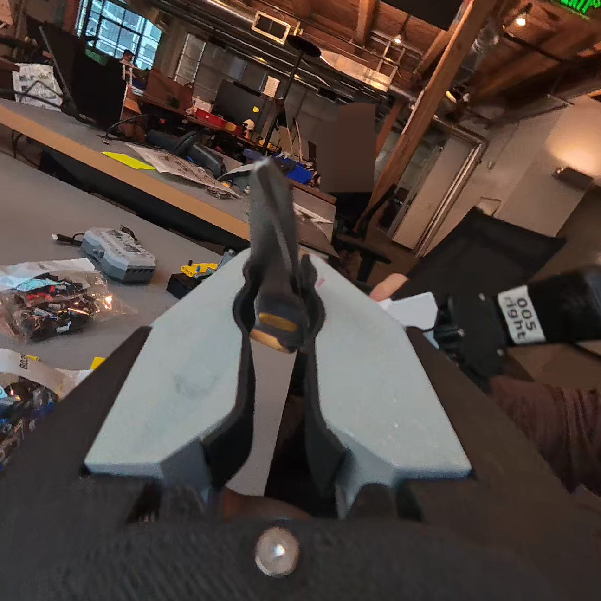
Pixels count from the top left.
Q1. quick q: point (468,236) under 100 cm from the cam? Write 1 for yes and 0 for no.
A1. 0

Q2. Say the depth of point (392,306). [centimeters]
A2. 25.6

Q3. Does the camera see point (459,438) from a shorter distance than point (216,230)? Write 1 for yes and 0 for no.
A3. 1

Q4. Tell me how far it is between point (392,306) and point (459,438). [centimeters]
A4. 18.9

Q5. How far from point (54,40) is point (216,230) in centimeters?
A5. 62.9

